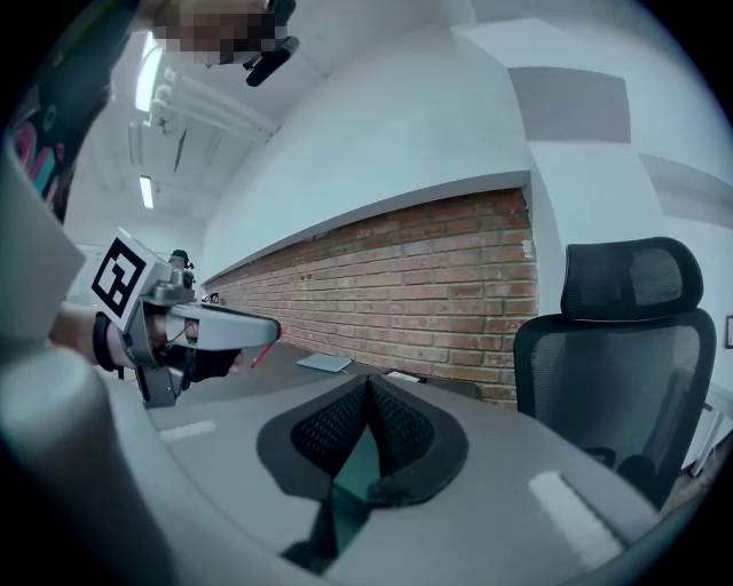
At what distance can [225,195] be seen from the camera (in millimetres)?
2368

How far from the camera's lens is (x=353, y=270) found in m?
0.818

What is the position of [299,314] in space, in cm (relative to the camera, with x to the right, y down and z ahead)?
(-43.6, 15.5, 104.2)

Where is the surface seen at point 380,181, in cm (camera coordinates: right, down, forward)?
(4.7, -41.2, 59.2)

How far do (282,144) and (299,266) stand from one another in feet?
3.885

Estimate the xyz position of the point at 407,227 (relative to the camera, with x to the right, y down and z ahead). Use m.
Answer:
(0.158, -0.257, 0.675)

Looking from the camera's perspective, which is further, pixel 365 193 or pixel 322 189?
pixel 322 189

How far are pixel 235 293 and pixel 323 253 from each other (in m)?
1.671

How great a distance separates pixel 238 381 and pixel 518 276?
1.051 meters

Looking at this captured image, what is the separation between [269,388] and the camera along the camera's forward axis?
50.4 cm

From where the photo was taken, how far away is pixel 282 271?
1181 mm

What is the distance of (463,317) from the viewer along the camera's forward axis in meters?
0.551

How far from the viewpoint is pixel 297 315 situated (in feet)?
3.456

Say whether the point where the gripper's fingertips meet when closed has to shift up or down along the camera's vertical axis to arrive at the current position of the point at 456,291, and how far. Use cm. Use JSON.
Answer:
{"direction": "up", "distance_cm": 4.8}

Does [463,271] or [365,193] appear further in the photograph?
[365,193]

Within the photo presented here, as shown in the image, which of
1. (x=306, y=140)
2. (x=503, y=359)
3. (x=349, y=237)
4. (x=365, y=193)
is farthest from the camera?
(x=306, y=140)

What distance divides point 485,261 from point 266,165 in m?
1.936

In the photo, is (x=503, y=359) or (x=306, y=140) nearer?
(x=503, y=359)

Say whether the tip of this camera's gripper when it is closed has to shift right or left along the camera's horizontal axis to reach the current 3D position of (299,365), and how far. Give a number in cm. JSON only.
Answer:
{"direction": "left", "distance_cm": 31.1}

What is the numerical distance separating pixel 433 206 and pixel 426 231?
0.106m

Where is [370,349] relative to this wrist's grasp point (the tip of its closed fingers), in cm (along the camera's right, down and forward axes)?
(1.6, 21.6, 64.3)

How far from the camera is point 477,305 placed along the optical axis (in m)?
0.528

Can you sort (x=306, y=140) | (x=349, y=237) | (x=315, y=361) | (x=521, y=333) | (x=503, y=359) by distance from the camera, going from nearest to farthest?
(x=521, y=333) → (x=503, y=359) → (x=315, y=361) → (x=349, y=237) → (x=306, y=140)

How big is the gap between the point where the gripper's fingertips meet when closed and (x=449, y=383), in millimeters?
577

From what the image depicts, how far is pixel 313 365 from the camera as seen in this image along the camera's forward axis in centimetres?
71.4

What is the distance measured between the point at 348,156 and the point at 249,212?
1.267 meters

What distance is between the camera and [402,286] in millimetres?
679
